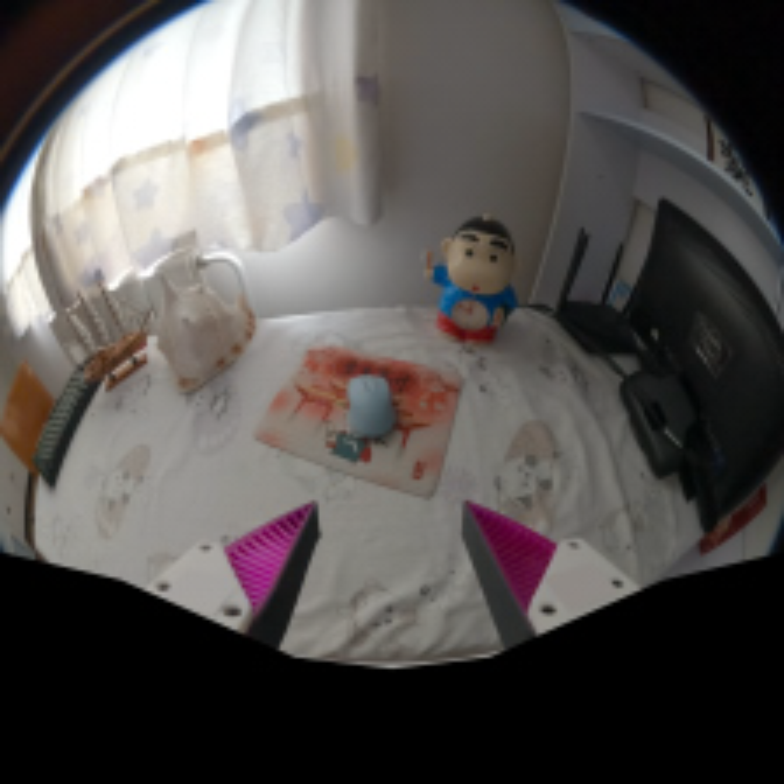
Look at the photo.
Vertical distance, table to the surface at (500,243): 20cm
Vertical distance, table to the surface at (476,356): 0cm
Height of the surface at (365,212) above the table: 15cm
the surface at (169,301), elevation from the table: 14cm
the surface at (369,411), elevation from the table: 3cm
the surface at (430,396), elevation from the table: 0cm
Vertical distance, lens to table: 36cm
